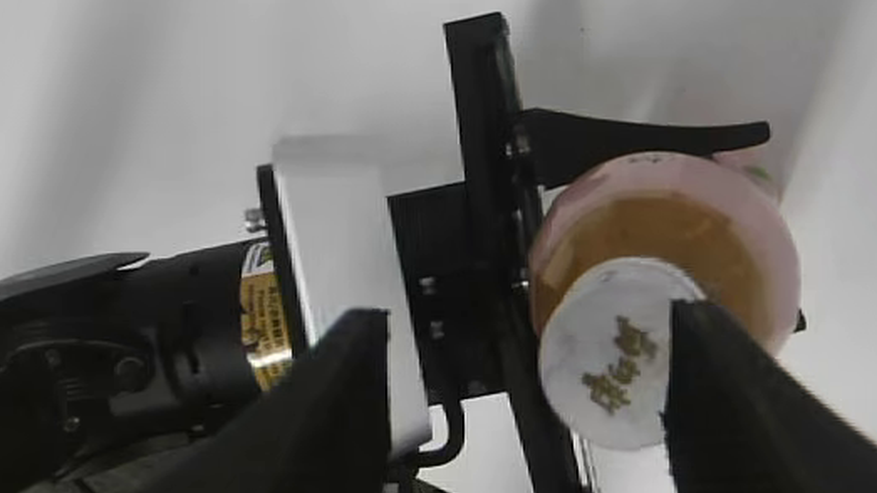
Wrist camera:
- How far does the camera sit from the cap in metres? No need to be exact.
- 0.13 metres.
- Which way to the cap from the tool tip, left or right?
- Right.
